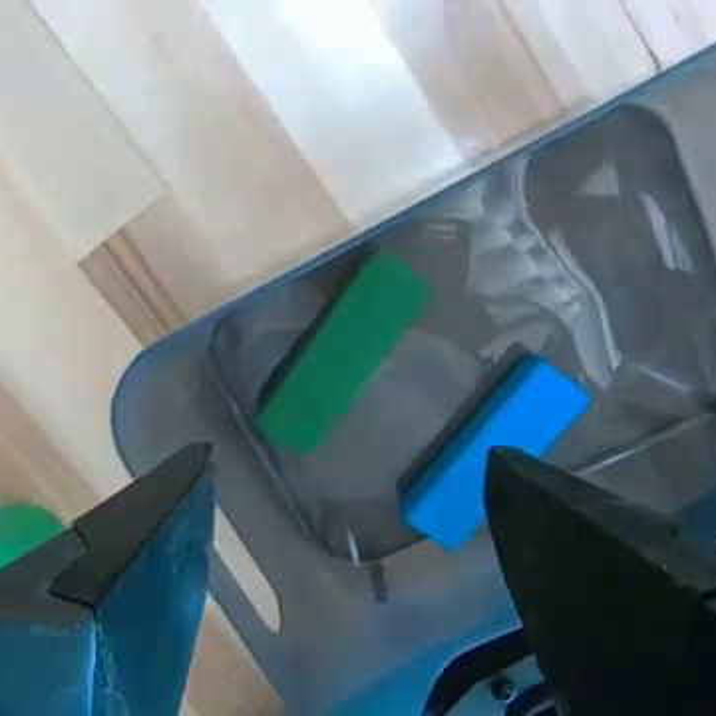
<question>As seen from the camera, a string stretched from the gripper to the blue block at [534, 406] would run in which direction, left or right?</question>
<answer>right</answer>
<question>Suppose a calibration error shifted a marker from the green block at [370, 315] to the blue block at [534, 406]. In which direction is the shift, left or right?</question>
<answer>right</answer>
